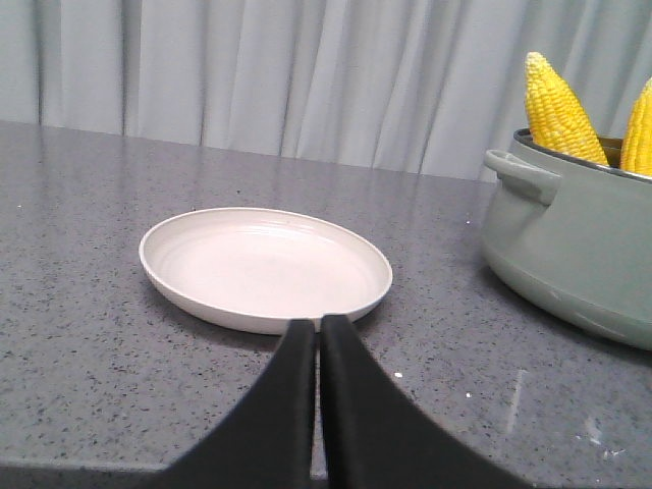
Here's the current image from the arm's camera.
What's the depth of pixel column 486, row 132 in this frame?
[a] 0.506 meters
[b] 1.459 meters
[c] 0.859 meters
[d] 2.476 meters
c
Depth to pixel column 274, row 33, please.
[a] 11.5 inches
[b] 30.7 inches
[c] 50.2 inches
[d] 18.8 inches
b
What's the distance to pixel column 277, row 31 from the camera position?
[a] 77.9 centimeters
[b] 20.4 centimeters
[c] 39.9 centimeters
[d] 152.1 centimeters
a
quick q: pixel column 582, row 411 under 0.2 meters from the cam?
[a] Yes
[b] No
b
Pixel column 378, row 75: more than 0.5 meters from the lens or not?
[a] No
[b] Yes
b
